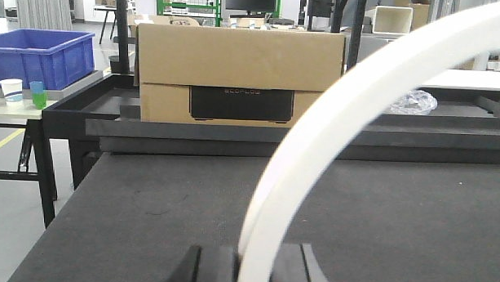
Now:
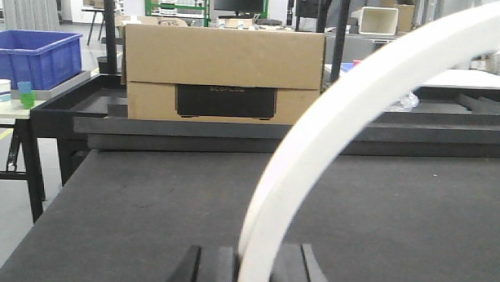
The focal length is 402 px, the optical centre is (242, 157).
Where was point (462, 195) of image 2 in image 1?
[490, 205]
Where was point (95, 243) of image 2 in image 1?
[107, 253]
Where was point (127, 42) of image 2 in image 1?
[140, 42]
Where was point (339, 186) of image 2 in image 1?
[360, 194]
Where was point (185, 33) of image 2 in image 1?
[198, 32]
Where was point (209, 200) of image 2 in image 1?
[224, 208]
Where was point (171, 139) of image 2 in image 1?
[185, 142]
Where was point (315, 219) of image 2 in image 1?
[336, 230]
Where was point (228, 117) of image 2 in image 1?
[243, 120]
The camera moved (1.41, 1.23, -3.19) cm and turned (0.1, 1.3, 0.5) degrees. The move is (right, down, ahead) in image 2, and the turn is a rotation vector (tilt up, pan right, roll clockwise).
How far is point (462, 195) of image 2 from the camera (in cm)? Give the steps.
Same point in image 1: (490, 205)
Lens distortion: small
Without the rotation = (490, 205) rotated by (-0.1, -1.3, -0.5) degrees = (478, 203)
Shift in x = 478 - 462 = 16 px
Pixels from centre = 478 - 242 = 236 px
Depth = (focal length * move right - pixels from centre * move ahead) / shift = (402 * 1.41 - 236 * (-3.19)) / 16 = (566.82 - (-752.84)) / 16 = 1319.66 / 16 = 82.5 cm
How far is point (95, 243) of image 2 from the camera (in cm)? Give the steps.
Same point in image 1: (107, 253)
Lens distortion: small
Without the rotation = (107, 253) rotated by (-0.1, -1.3, -0.5) degrees = (98, 256)
Shift in y = 256 - 243 = 13 px
Pixels from centre = 256 - 157 = 99 px
Depth = (focal length * move down - pixels from centre * move ahead) / shift = (402 * 1.23 - 99 * (-3.19)) / 13 = (494.46 - (-315.81)) / 13 = 810.27 / 13 = 62.3 cm
